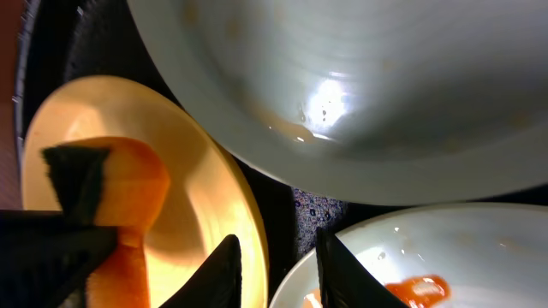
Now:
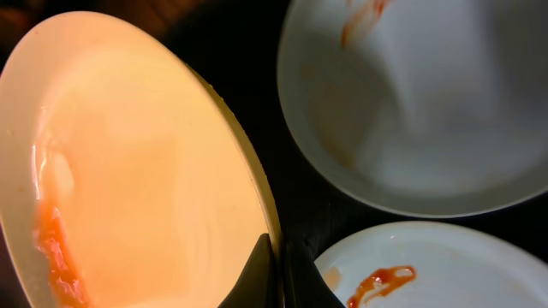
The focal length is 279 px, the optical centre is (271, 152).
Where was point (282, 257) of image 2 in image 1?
on the gripper
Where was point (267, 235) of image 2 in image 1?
on the gripper
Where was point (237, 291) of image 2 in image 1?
on the gripper
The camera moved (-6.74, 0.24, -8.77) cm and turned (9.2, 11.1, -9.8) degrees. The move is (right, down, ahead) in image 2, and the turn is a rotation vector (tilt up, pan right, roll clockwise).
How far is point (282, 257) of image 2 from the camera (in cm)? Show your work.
Same point in image 1: it moves with the camera, so can't triangulate
Depth ~ 7.6 cm
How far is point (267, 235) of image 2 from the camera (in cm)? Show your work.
Same point in image 1: it moves with the camera, so can't triangulate
Depth ~ 8.8 cm
